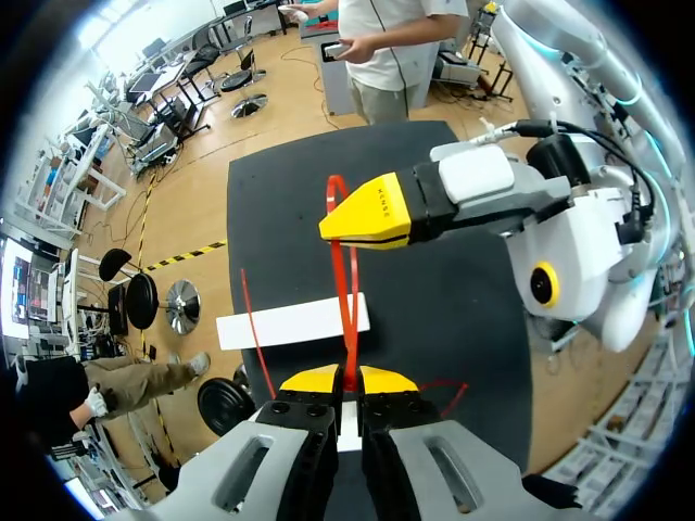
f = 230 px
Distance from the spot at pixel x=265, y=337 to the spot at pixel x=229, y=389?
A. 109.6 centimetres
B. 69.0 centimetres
B
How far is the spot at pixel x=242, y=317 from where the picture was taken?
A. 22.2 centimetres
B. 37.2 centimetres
B
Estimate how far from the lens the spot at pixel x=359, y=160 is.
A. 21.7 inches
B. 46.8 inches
A
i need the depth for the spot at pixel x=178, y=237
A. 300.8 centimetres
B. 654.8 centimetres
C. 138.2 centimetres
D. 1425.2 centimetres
C
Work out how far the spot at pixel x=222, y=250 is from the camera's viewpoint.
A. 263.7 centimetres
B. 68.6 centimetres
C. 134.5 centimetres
C
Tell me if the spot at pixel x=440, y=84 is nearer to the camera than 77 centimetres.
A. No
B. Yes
A
